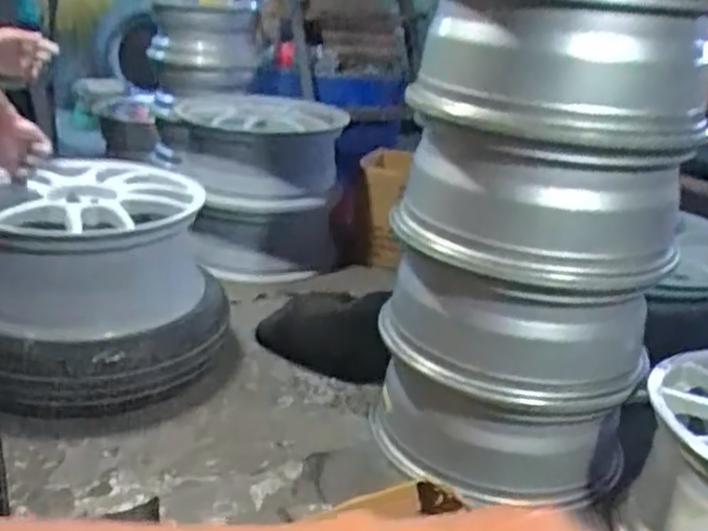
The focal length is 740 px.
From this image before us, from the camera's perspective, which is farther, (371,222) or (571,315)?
(371,222)

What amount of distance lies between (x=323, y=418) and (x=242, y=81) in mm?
1585

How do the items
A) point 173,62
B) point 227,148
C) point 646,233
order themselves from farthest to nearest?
point 173,62
point 227,148
point 646,233

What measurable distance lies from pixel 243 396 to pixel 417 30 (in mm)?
1263

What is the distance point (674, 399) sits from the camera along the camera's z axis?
1.118m

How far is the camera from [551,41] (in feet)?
3.097

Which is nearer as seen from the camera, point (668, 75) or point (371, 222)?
point (668, 75)

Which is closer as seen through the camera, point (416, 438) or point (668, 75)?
point (668, 75)

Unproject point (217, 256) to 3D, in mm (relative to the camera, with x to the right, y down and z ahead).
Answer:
(-391, -26, 2102)

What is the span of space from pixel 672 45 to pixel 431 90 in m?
0.351

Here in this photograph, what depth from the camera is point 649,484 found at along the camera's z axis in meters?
1.102

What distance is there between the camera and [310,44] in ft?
8.737

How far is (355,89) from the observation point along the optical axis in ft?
7.924

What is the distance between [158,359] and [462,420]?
56.5cm

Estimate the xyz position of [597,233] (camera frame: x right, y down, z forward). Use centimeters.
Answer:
(37.9, -5.0, 115.1)

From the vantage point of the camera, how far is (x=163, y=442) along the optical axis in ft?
4.466

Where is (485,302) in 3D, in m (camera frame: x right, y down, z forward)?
(0.198, 0.056, 1.116)

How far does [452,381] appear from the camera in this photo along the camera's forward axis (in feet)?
3.862

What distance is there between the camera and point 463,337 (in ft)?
3.906

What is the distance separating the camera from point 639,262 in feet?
3.502

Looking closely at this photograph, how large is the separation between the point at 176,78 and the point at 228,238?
2.474 ft

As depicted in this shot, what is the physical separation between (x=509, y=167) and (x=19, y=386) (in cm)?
94.1

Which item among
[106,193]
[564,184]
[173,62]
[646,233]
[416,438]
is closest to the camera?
[564,184]
